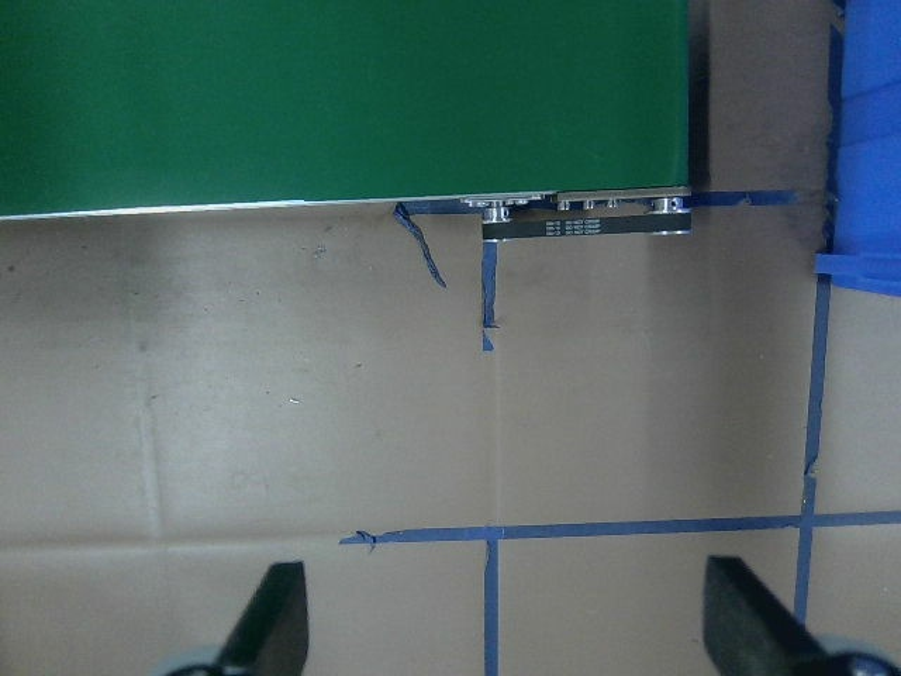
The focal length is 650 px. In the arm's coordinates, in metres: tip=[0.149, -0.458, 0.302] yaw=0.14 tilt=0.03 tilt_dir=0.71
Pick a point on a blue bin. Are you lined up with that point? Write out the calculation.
Blue bin: pixel (865, 259)
Spot straight below the gripper: (459, 378)
Offset right in the image ≈ 0.252 m
Offset up in the image ≈ 0.078 m
Image right, in the arm's axes = (cos(yaw), sin(yaw)) = (cos(0.14), sin(0.14)) = (0.990, 0.140)
Image up, in the arm's axes = (-sin(yaw), cos(yaw)) = (-0.140, 0.990)
Move = offset right · image right + offset up · image up = 0.252 · (0.990, 0.140) + 0.078 · (-0.140, 0.990) = (0.239, 0.113) m
Goal = tip + move = (0.149, -0.458) + (0.239, 0.113) = (0.388, -0.345) m
Distance to move = √(0.239² + 0.113²) = 0.264 m
Lined up (within 0.02 m)? 0.264 ≥ 0.02, so no
